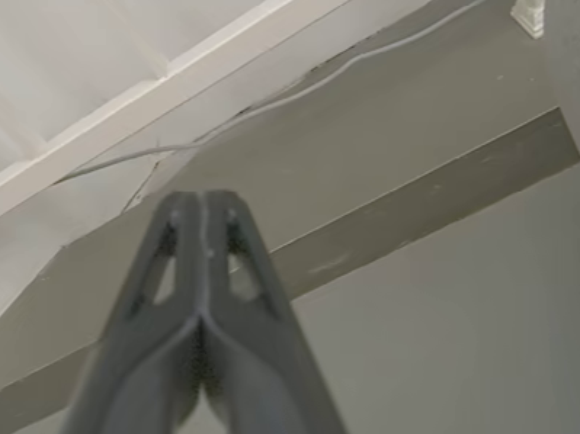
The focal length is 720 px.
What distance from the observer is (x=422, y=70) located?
33.47 inches

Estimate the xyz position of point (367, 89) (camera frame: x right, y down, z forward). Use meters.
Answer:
(0.093, -0.157, 0.886)

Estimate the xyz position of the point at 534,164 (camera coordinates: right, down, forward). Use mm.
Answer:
(232, -52, 729)

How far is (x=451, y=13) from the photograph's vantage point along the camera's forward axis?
2.915ft

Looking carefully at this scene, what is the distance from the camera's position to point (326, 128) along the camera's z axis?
0.88m

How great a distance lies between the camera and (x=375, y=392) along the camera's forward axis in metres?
0.68

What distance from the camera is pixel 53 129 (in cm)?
103.0

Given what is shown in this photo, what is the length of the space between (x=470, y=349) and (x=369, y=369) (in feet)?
0.31

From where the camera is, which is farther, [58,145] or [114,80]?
[114,80]

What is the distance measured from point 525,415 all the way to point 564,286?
12.2cm

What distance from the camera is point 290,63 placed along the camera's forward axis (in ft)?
3.27

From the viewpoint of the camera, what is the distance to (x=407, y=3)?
963 millimetres

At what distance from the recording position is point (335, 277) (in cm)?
79.6

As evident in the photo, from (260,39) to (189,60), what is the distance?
0.08 m

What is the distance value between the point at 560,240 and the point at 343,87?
1.132 feet

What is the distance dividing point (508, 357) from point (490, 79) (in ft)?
0.97

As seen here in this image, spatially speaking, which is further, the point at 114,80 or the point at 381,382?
the point at 114,80

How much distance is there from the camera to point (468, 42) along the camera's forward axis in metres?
0.84

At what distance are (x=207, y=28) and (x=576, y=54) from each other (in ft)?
2.22

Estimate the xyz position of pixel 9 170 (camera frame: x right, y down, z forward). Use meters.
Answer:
(-0.350, -0.056, 0.850)
